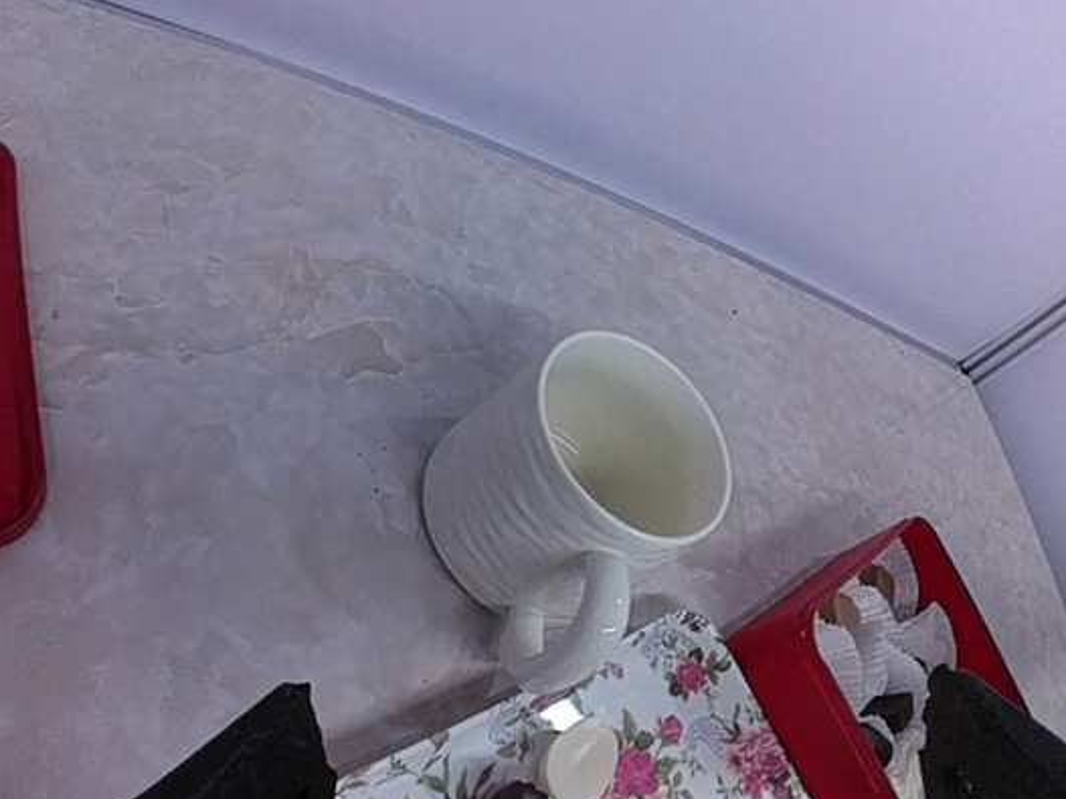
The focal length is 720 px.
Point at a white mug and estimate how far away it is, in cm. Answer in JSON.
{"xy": [520, 492], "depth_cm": 23.8}
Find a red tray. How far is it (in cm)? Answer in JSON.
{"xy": [3, 427], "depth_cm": 18.1}
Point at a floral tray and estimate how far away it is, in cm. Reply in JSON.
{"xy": [704, 785], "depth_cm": 28.1}
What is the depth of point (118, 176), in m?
0.263
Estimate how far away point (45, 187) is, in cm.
23.5
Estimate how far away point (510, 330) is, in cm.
37.4
